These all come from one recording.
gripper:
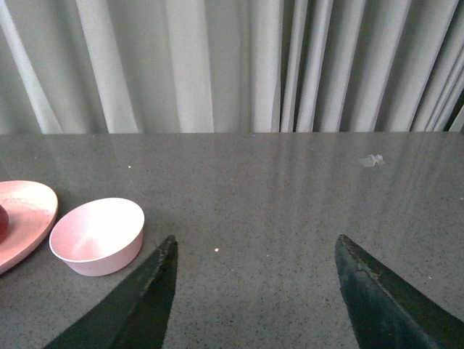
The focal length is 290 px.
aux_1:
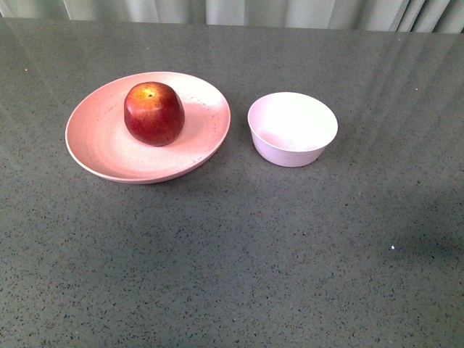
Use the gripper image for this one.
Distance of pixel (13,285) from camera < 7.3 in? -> nope
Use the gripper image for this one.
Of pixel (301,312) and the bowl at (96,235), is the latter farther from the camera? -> yep
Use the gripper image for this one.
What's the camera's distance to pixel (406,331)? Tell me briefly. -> 2.6 in.
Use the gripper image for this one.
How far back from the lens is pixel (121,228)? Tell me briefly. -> Pixel (121,228) sits about 17.2 in away.
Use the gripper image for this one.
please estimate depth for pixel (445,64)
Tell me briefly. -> 24.6 in, roughly.
